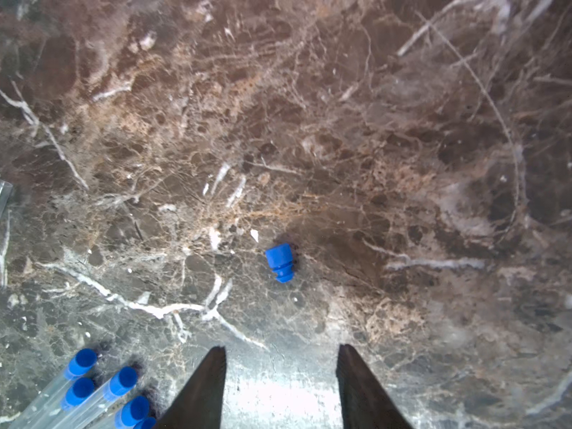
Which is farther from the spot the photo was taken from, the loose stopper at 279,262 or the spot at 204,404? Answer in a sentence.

The loose stopper at 279,262 is the farther one.

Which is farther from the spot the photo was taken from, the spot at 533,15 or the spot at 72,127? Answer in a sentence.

The spot at 72,127 is the farther one.

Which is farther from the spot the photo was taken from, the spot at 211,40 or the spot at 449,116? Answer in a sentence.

The spot at 211,40 is the farther one.

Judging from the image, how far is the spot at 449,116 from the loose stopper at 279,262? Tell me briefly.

Estimated: 12.4 centimetres.

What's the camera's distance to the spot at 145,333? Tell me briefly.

Approximately 18.0 centimetres.

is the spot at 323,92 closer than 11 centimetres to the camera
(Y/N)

N

